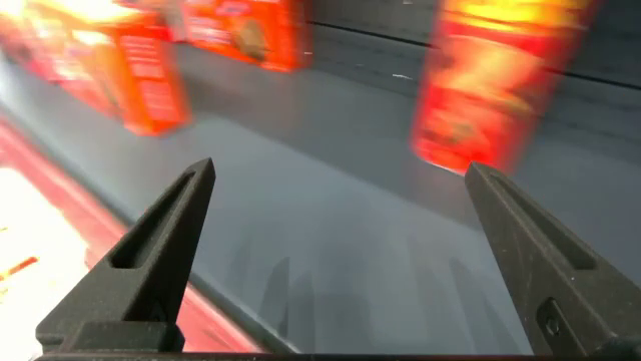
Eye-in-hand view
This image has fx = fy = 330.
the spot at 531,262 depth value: 0.084m
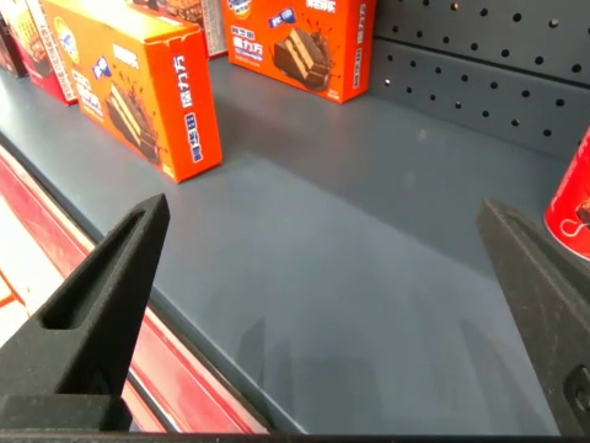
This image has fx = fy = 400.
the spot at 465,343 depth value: 0.204m
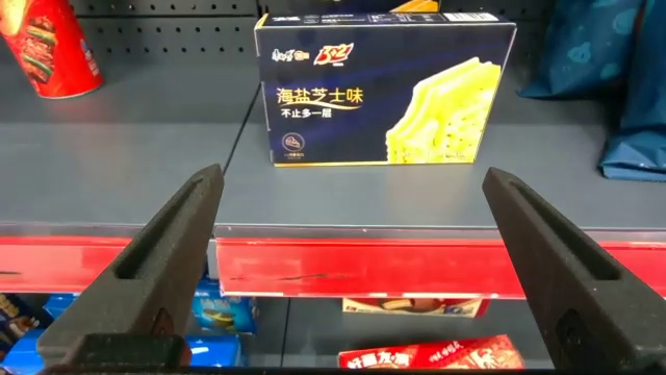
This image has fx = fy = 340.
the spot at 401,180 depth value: 0.245m
